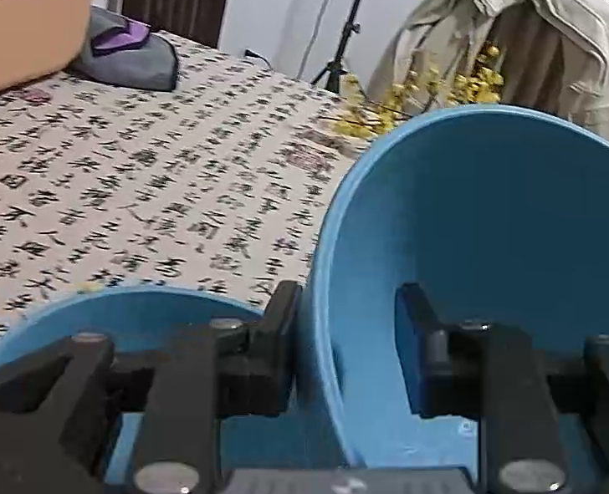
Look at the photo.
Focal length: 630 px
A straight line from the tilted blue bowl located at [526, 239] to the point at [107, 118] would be 0.485 metres long.
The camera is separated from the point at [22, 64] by 0.547 metres.
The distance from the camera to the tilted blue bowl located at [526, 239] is 0.196 metres.
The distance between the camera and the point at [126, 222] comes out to 0.458 metres.
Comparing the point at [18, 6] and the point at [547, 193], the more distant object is the point at [18, 6].
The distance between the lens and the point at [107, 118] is 0.583 metres.
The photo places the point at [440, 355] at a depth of 0.107 metres.
